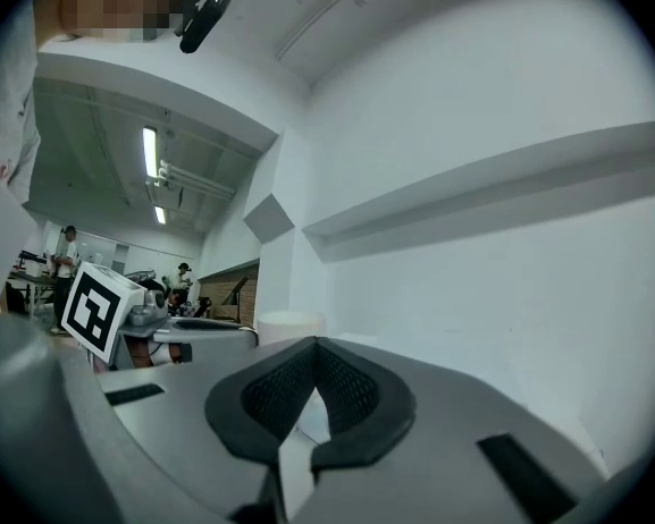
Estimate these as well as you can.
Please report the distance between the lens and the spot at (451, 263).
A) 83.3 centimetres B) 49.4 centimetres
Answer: B
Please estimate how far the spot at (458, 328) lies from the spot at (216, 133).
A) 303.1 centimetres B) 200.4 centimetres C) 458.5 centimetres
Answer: A
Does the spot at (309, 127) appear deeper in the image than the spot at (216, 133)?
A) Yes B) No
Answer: B
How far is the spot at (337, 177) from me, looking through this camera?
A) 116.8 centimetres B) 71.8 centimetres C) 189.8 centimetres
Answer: B
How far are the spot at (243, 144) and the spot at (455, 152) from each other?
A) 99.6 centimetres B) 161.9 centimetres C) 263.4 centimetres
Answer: C
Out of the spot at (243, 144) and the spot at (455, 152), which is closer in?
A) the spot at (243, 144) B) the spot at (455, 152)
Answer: B
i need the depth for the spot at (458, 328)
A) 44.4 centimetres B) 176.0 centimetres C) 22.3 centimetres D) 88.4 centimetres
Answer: A
